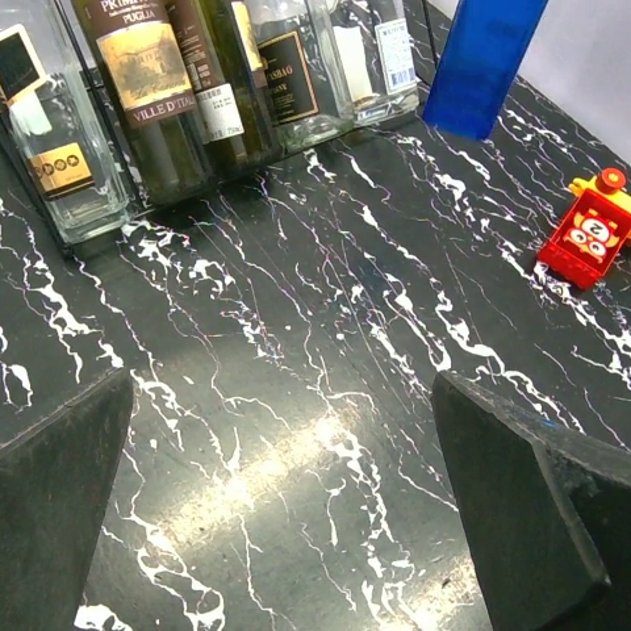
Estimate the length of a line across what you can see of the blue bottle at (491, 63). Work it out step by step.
Physical size ≈ 5.8 cm
Endpoints: (446, 43), (516, 74)
Apparent size = √((516 - 446)² + (74 - 43)²) = 77 px
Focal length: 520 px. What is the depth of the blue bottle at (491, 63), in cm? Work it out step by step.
Distance from the camera = focal length · physical size / apparent size = 520 · 5.8 / 77 = 39.2 cm
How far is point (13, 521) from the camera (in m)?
0.078
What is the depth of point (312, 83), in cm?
51.8
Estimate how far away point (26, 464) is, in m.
0.087
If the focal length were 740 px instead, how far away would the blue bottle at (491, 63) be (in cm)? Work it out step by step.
Distance from the camera = focal length · physical size / apparent size = 740 · 5.8 / 77 = 55.7 cm
